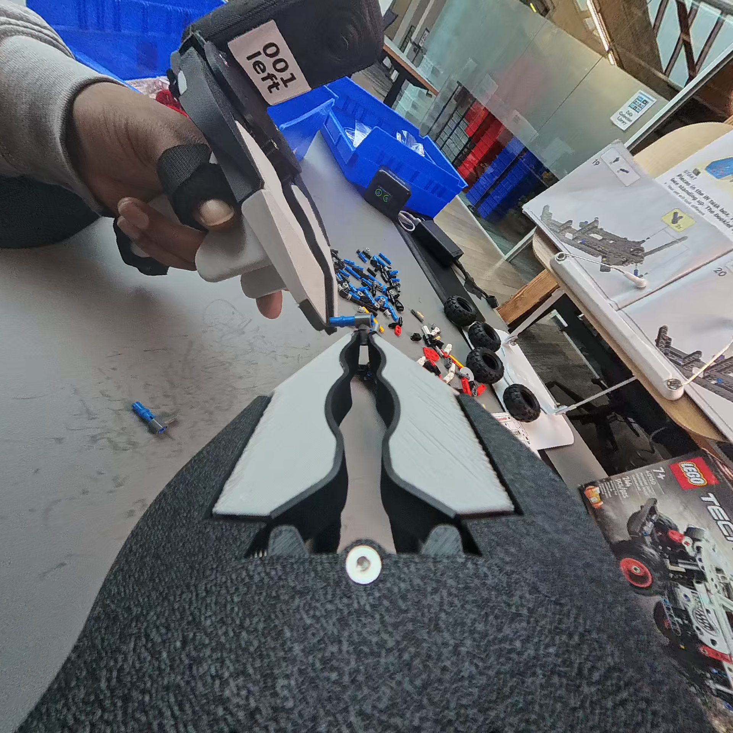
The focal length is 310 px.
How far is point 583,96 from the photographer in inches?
132.42

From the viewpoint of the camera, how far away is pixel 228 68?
15.7 centimetres

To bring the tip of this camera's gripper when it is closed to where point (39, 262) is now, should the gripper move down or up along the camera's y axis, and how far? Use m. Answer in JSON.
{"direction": "up", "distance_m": 0.056}

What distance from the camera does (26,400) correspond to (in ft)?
0.54

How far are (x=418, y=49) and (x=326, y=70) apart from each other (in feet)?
22.42

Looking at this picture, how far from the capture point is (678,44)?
9.916 ft

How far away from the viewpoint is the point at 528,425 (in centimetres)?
43.9

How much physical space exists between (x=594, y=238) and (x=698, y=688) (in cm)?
45.9

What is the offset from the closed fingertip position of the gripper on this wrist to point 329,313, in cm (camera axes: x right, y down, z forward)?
(-1.9, -1.3, 0.8)

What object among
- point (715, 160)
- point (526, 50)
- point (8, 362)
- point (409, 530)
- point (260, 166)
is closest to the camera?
point (409, 530)

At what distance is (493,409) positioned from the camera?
1.377ft

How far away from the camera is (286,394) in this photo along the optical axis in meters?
0.10

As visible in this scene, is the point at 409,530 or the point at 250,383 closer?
the point at 409,530

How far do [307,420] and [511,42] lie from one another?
588.1cm

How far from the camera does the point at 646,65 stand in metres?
3.21

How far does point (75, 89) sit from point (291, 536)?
0.24m

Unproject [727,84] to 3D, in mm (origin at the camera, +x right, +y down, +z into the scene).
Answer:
(3321, -2591, 2830)

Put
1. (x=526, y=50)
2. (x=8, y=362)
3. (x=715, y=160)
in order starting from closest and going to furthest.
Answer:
1. (x=8, y=362)
2. (x=715, y=160)
3. (x=526, y=50)

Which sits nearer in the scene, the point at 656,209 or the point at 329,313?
the point at 329,313

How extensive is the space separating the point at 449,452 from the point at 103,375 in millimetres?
217

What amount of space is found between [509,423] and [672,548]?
192mm

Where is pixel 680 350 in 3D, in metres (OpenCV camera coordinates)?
(0.341, -0.018, 0.335)

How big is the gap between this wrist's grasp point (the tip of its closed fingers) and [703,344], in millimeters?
399

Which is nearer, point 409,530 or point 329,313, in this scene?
point 409,530

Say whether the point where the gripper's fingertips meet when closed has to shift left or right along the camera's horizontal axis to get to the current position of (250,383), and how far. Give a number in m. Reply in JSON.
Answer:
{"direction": "left", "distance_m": 0.092}

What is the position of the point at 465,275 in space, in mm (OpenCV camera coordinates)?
(206, -189, 640)

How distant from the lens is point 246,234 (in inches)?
5.99
